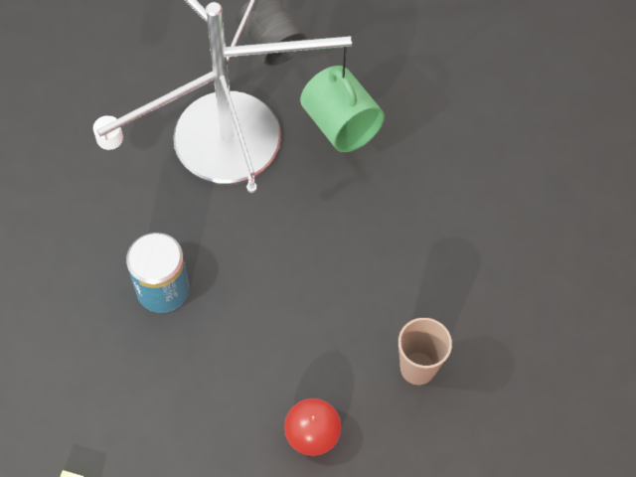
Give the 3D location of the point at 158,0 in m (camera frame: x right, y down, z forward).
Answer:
(-0.253, -0.378, 1.835)

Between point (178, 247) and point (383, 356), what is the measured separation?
316 mm

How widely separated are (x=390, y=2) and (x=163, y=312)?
0.629 metres

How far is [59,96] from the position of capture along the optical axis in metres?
1.753

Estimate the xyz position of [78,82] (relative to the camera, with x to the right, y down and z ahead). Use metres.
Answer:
(-0.366, -0.237, 1.765)

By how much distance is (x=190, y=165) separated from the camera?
1.689m

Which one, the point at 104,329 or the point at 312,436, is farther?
the point at 104,329

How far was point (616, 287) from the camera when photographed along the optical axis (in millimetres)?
1630

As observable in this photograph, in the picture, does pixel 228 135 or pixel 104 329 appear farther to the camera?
pixel 228 135

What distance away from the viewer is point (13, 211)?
166.8cm

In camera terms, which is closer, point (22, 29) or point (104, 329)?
point (104, 329)

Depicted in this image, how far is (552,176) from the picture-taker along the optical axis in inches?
67.21

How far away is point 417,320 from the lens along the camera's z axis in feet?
4.918

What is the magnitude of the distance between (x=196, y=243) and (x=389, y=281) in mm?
280

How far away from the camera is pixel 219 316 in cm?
160.2

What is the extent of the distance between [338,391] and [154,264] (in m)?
0.299

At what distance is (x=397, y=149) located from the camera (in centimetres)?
172.3
